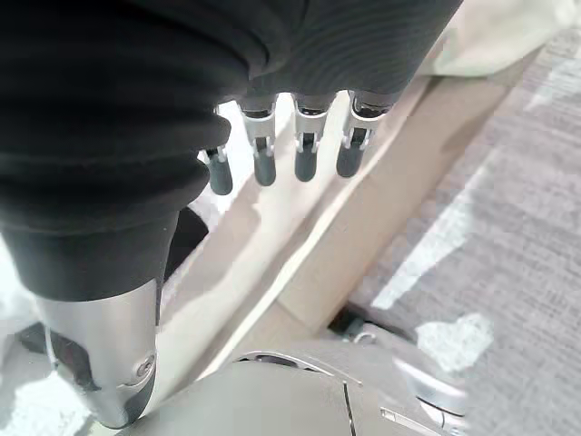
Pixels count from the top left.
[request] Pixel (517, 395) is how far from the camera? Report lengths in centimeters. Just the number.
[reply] 51.6
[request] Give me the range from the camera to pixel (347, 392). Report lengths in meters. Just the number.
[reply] 0.122
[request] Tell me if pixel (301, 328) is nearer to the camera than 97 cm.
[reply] Yes.
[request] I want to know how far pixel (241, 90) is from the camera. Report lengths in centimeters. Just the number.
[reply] 6.5
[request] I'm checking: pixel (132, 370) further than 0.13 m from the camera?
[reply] No.
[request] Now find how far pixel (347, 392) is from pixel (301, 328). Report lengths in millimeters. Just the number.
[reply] 293
